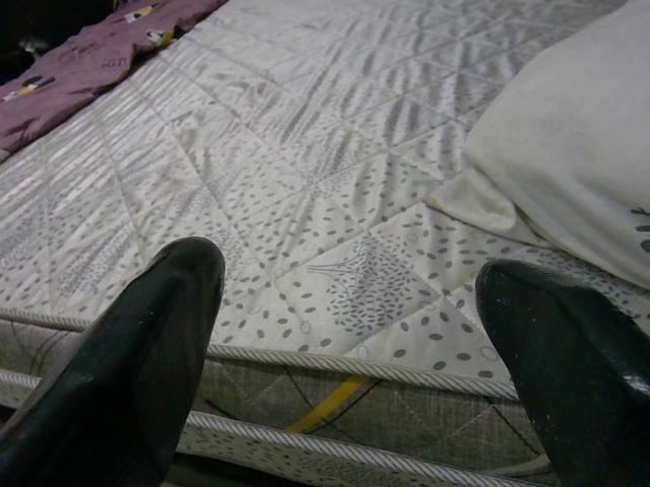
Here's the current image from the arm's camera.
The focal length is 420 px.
What distance is pixel (621, 234) from the camera at?
0.253 meters
So how far away from us is pixel (347, 217) in this picture?
0.397 meters
Say whether pixel (105, 249) sits closer to the lens than pixel (538, 42) does.
Yes
need distance pixel (212, 318) to pixel (347, 217)
0.304 meters
what is distance of pixel (212, 318) to the camera
0.100 meters
how far away is pixel (417, 344) from the camera in this shot
0.284 meters
From the camera, how far is pixel (147, 276)?
0.077 meters
Estimate, in the real 3D scene, the distance from pixel (105, 249) to pixel (147, 276).
0.429 meters
